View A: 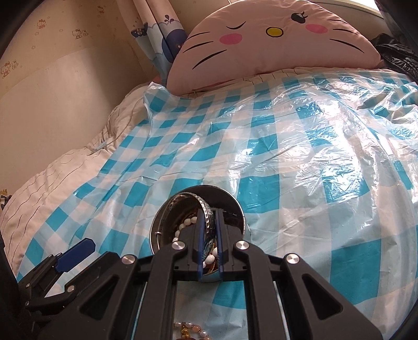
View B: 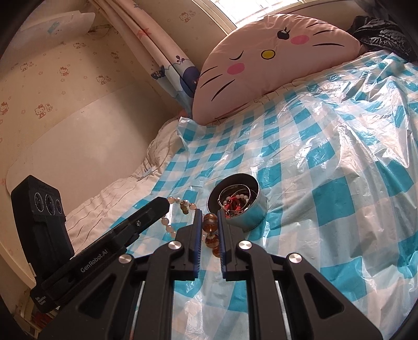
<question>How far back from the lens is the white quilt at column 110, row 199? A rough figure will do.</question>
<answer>approximately 53 cm</answer>
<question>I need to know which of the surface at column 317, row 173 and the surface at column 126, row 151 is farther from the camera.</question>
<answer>the surface at column 126, row 151</answer>
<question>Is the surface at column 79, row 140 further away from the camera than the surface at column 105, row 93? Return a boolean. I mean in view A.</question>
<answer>false</answer>
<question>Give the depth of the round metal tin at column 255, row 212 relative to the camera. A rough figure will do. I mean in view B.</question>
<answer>approximately 24 cm</answer>
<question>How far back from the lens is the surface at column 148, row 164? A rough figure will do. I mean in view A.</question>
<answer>approximately 38 cm</answer>
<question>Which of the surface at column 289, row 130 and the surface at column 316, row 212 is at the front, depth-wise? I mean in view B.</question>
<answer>the surface at column 316, row 212</answer>
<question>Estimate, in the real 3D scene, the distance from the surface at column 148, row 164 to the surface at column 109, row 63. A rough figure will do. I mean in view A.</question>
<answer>approximately 89 cm</answer>
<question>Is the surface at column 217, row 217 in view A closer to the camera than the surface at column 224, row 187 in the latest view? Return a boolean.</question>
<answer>true</answer>
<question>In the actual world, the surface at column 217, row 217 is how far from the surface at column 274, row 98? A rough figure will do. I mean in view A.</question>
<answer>approximately 44 cm</answer>
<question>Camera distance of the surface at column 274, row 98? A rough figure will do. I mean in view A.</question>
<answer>approximately 41 cm</answer>
